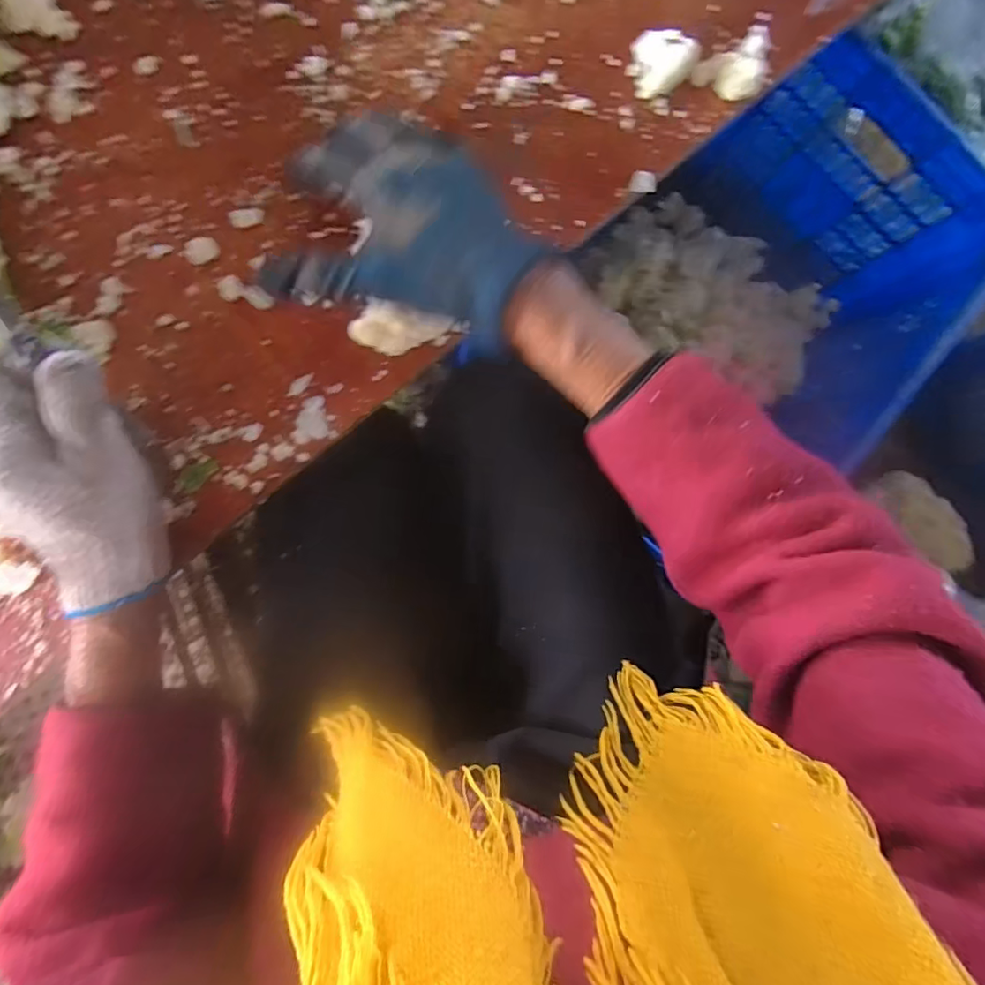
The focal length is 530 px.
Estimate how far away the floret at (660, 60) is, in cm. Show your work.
Endpoints: (630, 51), (701, 51)
Actual size ≈ 4.9 cm
Size in the image = 701 − 630 = 71 px
Distance = focal length × actual size ÷ size in the image = 530 × 4.9 ÷ 71 = 36.6 cm
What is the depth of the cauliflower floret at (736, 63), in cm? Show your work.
Endpoints: (691, 82), (769, 24)
Actual size ≈ 6.9 cm
Size in the image = √((769 − 691)² + (82 − 24)²) = 97 px
Distance = focal length × actual size ÷ size in the image = 530 × 6.9 ÷ 97 = 37.7 cm
